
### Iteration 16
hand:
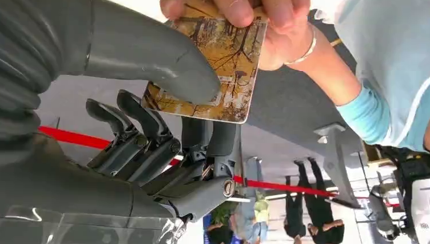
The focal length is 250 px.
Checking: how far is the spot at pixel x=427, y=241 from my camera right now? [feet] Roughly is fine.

5 ft

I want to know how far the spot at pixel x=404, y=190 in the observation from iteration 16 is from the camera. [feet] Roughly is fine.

5 ft


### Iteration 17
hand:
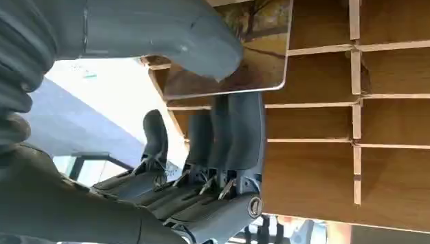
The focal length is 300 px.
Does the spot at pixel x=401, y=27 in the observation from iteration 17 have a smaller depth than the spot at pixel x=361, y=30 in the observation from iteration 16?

yes

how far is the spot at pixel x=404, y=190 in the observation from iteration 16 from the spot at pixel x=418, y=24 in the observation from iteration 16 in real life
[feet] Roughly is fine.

5 ft

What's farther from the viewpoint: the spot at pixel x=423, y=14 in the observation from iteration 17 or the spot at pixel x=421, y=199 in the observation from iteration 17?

the spot at pixel x=421, y=199 in the observation from iteration 17

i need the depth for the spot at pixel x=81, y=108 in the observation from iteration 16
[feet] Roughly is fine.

8 ft

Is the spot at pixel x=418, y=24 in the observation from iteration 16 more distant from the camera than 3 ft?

no

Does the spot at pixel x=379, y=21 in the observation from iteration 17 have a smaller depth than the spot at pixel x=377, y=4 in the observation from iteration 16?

yes

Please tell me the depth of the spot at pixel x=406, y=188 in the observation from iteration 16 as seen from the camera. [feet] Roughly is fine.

5 ft

